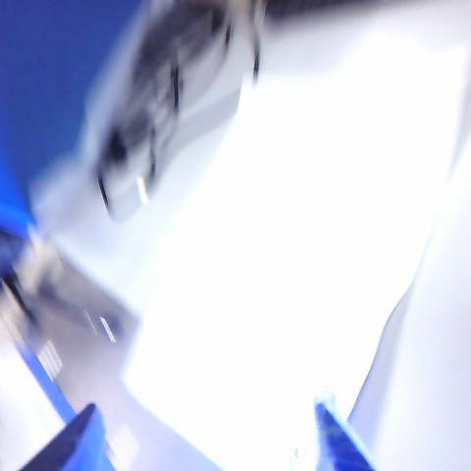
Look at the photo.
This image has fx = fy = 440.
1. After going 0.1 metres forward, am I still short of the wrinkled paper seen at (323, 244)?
yes
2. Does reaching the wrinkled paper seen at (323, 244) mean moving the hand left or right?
right
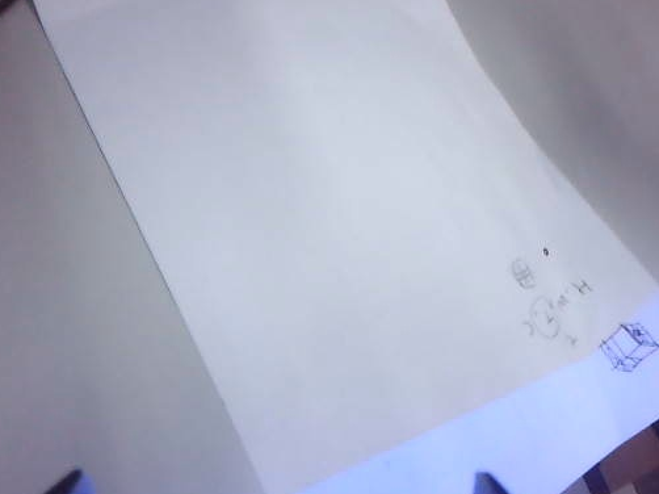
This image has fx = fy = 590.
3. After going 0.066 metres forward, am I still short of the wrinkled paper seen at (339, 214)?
yes
